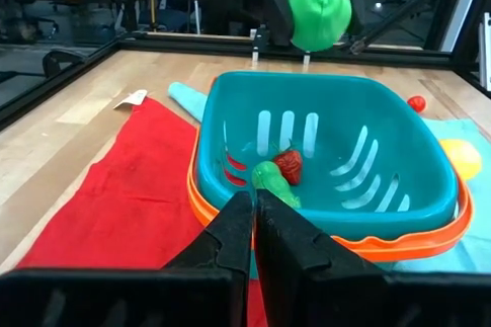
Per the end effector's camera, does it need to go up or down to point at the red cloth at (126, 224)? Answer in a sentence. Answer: In image space, the end effector points at the red cloth at (126, 224) after moving down.
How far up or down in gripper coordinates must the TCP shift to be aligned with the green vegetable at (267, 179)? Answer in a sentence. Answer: The up/down move of the end effector in its own frame that lines it up with the green vegetable at (267, 179) is 6.9 cm down.
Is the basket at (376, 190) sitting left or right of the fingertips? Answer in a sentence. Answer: With respect to the fingers, the basket at (376, 190) is located on the right.
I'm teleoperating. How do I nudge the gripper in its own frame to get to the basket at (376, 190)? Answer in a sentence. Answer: In the end effector's frame, the offset from the fingertips to the basket at (376, 190) is 12.4 cm right, 7.8 cm down and 16.2 cm forward.
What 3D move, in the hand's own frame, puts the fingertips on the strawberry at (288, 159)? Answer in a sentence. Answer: In the end effector's own frame, reaching the strawberry at (288, 159) takes a move of 5.4 cm right, 6.7 cm down and 20.9 cm forward.
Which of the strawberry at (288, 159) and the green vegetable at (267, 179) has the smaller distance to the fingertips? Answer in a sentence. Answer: Given the strawberry at (288, 159) and the green vegetable at (267, 179), the closer one to the gripper is the green vegetable.
